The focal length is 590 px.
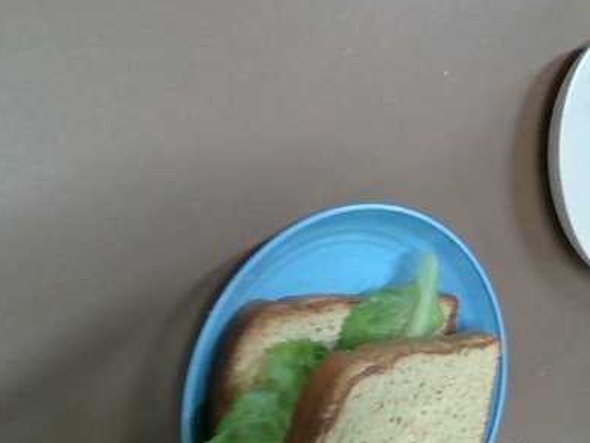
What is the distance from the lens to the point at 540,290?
404 mm

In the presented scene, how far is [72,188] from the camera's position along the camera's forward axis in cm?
26.8

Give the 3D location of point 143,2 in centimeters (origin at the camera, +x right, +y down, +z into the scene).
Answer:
(-6.9, -10.1, 28.2)

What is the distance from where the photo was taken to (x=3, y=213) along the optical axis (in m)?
0.257

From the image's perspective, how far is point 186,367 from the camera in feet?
0.954

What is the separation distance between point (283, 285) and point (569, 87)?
0.784 feet

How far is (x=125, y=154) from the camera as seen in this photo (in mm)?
278

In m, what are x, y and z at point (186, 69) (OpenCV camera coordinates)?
(-0.051, -0.073, 0.291)

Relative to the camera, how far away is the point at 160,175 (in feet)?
0.935

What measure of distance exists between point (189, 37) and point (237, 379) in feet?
0.537

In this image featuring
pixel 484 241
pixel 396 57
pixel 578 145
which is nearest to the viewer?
pixel 396 57

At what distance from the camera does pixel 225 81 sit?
29.9 centimetres

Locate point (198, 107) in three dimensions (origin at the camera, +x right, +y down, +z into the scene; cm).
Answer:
(-4.6, -5.5, 29.3)

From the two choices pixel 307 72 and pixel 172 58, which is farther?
pixel 307 72

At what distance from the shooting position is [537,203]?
1.319 ft

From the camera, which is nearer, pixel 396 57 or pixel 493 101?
pixel 396 57

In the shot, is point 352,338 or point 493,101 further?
point 493,101

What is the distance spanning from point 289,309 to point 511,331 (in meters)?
0.182

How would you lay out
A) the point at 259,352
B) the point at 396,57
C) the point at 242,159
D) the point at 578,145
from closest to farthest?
the point at 259,352 → the point at 242,159 → the point at 396,57 → the point at 578,145

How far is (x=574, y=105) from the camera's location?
0.406 meters

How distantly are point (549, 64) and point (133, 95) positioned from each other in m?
0.291

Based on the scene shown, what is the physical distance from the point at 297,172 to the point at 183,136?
62 mm

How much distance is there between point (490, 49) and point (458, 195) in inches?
3.98
